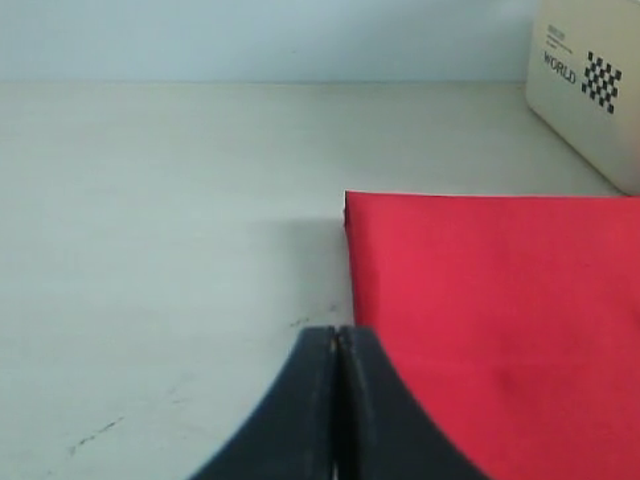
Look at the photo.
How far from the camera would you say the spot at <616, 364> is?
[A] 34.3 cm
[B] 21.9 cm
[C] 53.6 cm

A

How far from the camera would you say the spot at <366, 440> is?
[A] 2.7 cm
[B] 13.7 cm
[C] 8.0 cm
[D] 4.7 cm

C

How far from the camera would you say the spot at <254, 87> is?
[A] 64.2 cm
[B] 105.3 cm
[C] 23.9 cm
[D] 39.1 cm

A

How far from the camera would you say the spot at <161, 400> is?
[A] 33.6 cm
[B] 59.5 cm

A

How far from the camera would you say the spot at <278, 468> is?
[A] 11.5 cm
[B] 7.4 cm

B

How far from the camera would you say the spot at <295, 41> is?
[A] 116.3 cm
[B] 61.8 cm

B

